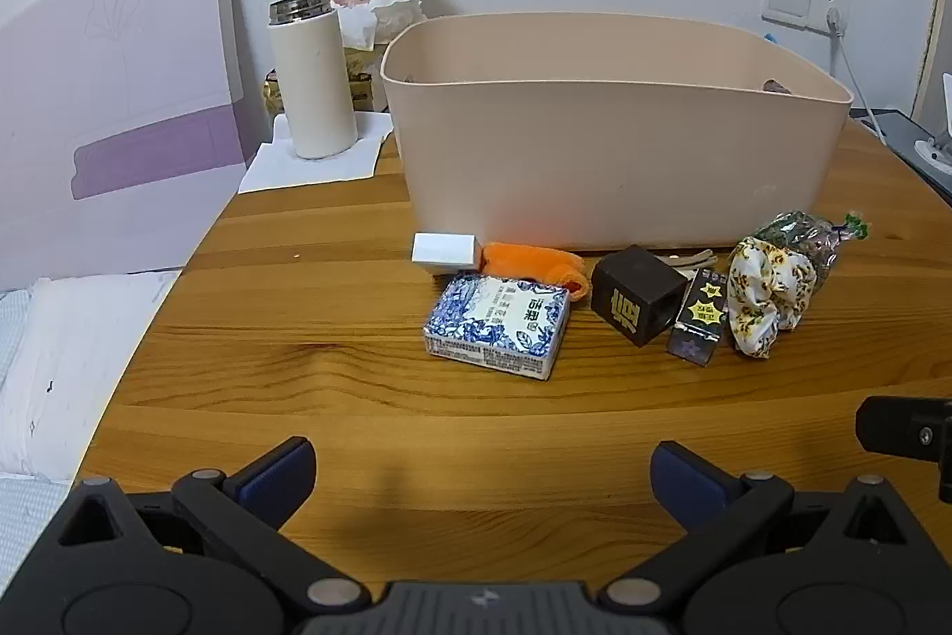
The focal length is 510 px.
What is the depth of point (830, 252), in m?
0.263
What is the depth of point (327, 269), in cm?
32.7
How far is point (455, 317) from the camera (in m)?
0.255
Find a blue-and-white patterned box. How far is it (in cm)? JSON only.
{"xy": [495, 324], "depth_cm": 24.9}
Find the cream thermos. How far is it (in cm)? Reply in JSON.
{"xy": [311, 79], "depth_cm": 39.7}
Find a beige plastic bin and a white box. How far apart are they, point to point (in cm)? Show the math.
Beige plastic bin: at (608, 150), depth ~ 25.5 cm
White box: at (445, 252), depth ~ 25.3 cm
Offset across the image ~ 10.2 cm
Depth offset = 25.5 - 25.3 = 0.2 cm
Total distance = sqrt(offset across the image**2 + depth offset**2) = sqrt(10.2**2 + 0.2**2) = 10.2 cm
